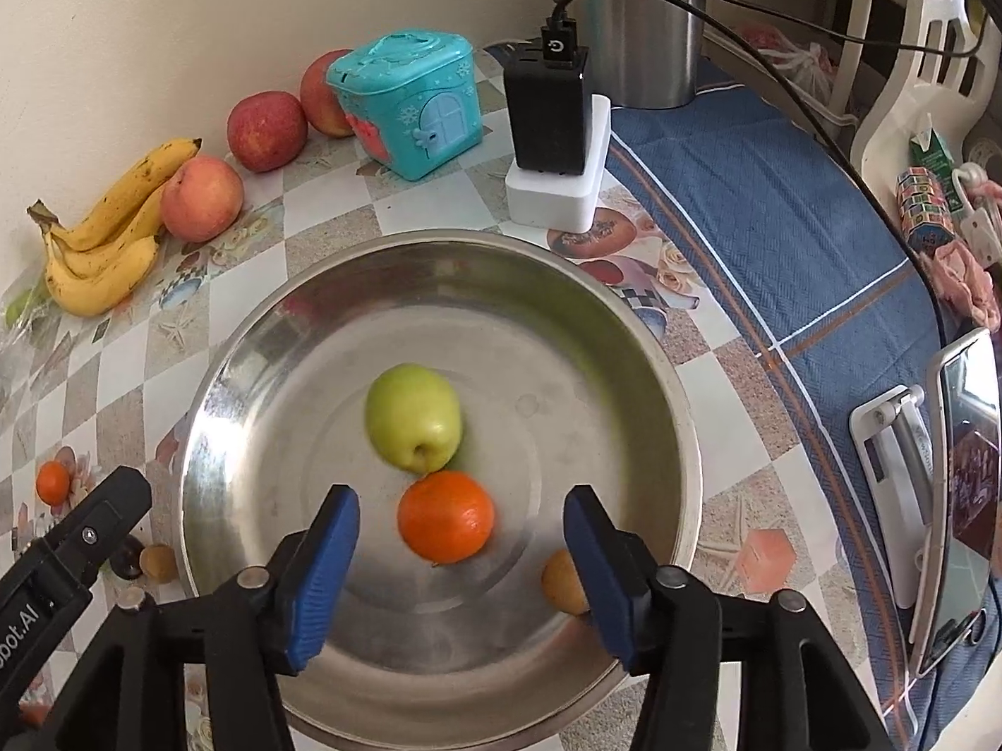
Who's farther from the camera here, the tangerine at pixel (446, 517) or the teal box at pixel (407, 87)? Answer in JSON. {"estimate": "teal box"}
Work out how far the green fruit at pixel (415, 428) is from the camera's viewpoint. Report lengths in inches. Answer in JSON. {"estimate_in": 6.7}
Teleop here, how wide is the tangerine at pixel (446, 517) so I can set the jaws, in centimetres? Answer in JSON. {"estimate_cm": 3.6}
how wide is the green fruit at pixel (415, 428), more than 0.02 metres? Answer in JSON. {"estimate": true}
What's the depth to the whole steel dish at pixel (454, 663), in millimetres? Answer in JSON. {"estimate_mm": 155}
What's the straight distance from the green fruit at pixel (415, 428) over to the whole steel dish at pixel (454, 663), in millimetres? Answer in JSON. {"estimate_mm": 102}
